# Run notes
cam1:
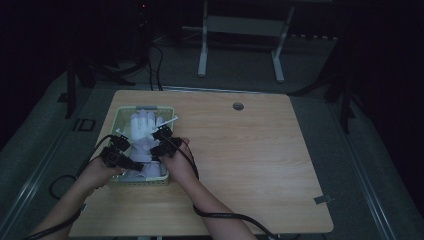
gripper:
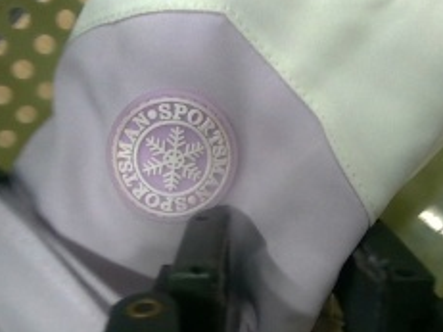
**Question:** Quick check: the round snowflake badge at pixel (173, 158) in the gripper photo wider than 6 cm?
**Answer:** No

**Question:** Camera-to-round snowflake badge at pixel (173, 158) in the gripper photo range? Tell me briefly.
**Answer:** Depth: 9.4 cm.

